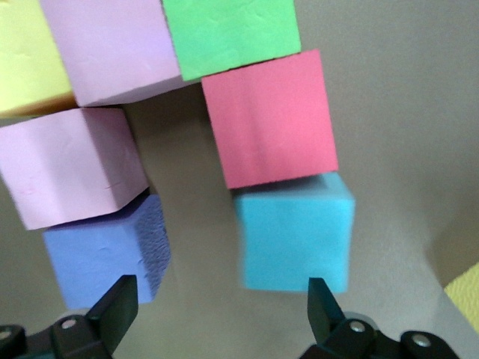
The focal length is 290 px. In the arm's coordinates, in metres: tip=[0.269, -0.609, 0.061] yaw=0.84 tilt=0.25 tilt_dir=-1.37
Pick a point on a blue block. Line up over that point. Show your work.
Blue block: pixel (296, 221)
Spot straight below the gripper: (242, 235)
Gap right in the image ≈ 0.039 m
Gap up in the image ≈ 0.042 m
Image right, in the arm's axes = (cos(yaw), sin(yaw)) = (cos(0.84), sin(0.84)) = (0.667, 0.745)
Image up, in the arm's axes = (-sin(yaw), cos(yaw)) = (-0.745, 0.667)
Move = gap right * image right + gap up * image up = 0.039 * (0.667, 0.745) + 0.042 * (-0.745, 0.667) = (-0.005, 0.057) m
Target = tip + move = (0.269, -0.609) + (-0.005, 0.057) = (0.264, -0.552) m
Distance to move = sqrt((-0.005)^2 + 0.057^2) = 0.057 m
Already lined up (within 0.02 m)? 0.057 >= 0.02, so no
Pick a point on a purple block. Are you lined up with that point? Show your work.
Purple block: pixel (114, 43)
Spot straight below the gripper: (242, 235)
Gap right in the image ≈ -0.053 m
Gap up in the image ≈ 0.134 m
Image right, in the arm's axes = (cos(yaw), sin(yaw)) = (cos(0.84), sin(0.84)) = (0.667, 0.745)
Image up, in the arm's axes = (-sin(yaw), cos(yaw)) = (-0.745, 0.667)
Move = gap right * image right + gap up * image up = -0.053 * (0.667, 0.745) + 0.134 * (-0.745, 0.667) = (-0.135, 0.050) m
Target = tip + move = (0.269, -0.609) + (-0.135, 0.050) = (0.134, -0.559) m
Distance to move = sqrt((-0.135)^2 + 0.050^2) = 0.144 m
Lined up (within 0.02 m)? 0.144 >= 0.02, so no
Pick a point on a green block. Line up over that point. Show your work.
Green block: pixel (220, 35)
Spot straight below the gripper: (242, 235)
Gap right in the image ≈ 0.002 m
Gap up in the image ≈ 0.134 m
Image right, in the arm's axes = (cos(yaw), sin(yaw)) = (cos(0.84), sin(0.84)) = (0.667, 0.745)
Image up, in the arm's axes = (-sin(yaw), cos(yaw)) = (-0.745, 0.667)
Move = gap right * image right + gap up * image up = 0.002 * (0.667, 0.745) + 0.134 * (-0.745, 0.667) = (-0.098, 0.091) m
Target = tip + move = (0.269, -0.609) + (-0.098, 0.091) = (0.171, -0.518) m
Distance to move = sqrt((-0.098)^2 + 0.091^2) = 0.134 m
Already lined up (within 0.02 m)? 0.134 >= 0.02, so no
